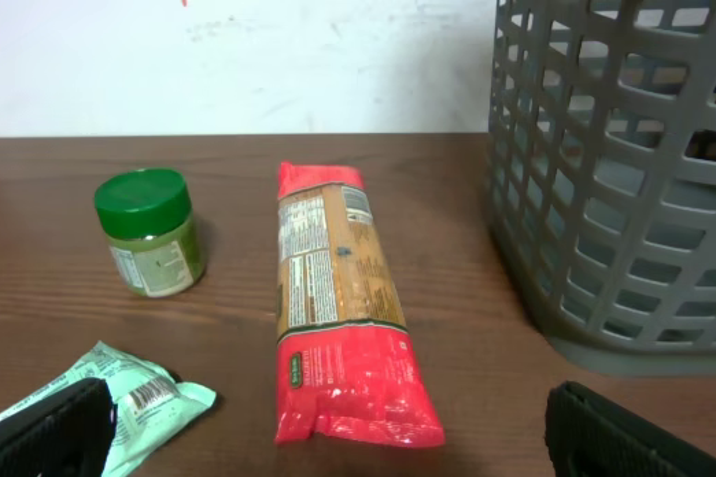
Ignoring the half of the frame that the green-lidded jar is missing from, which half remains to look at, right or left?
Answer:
Left.
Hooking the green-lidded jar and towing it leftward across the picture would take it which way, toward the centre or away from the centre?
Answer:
Away from the centre.
